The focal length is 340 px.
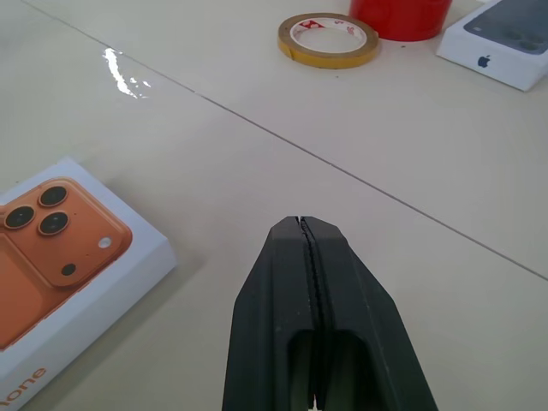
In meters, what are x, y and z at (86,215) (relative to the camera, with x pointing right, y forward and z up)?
(-0.097, 0.179, -0.005)

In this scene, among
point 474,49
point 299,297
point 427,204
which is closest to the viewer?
point 299,297

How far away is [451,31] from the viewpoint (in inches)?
12.57

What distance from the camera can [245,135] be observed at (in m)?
0.27

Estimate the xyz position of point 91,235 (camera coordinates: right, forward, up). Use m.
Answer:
(-0.090, 0.170, -0.016)

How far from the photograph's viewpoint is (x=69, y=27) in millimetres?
393

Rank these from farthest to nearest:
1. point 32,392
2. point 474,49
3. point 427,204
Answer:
1. point 474,49
2. point 427,204
3. point 32,392

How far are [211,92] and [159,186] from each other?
0.12m

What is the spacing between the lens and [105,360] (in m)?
0.16

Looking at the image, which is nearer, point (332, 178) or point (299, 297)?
point (299, 297)

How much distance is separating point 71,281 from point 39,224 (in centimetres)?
4.4

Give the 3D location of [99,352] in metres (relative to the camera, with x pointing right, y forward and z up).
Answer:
(-0.081, 0.159, -0.070)

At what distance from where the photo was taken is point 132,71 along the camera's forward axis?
33.3cm

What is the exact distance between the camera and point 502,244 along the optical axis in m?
0.20

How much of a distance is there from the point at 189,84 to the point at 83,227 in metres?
0.19

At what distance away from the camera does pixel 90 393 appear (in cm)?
14.7

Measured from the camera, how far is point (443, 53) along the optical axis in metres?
0.33

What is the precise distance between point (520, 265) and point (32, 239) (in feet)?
0.88

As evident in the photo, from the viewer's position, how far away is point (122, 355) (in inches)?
6.19

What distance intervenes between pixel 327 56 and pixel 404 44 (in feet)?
0.33

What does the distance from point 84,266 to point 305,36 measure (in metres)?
0.32

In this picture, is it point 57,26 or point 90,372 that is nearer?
point 90,372
